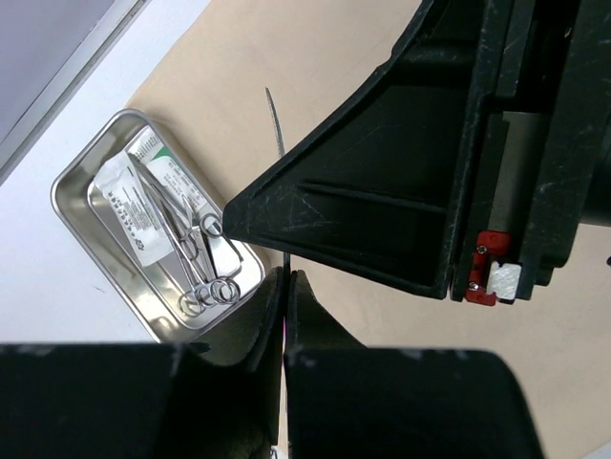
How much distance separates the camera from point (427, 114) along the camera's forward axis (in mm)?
105

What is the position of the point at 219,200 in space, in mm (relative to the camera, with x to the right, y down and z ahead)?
(-89, -35, 397)

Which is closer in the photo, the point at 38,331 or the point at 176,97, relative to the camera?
the point at 176,97

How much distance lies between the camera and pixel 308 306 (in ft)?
0.33

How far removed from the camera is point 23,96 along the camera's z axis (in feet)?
1.47

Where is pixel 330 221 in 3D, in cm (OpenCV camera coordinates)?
(0.9, -0.4, 12.2)

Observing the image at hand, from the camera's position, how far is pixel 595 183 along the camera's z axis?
0.09m

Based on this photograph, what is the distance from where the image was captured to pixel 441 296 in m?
0.10

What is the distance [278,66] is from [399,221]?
32.4 cm

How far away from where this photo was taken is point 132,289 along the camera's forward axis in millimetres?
430

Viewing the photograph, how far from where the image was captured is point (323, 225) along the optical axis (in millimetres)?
123

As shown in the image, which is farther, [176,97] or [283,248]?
[176,97]

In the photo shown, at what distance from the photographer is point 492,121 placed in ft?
0.29

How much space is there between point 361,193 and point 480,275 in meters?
0.04

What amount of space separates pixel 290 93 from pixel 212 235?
0.18 metres

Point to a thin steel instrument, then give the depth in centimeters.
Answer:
(274,120), 39.3 centimeters

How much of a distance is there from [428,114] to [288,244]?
0.06 meters

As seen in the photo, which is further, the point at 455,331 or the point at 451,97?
the point at 455,331
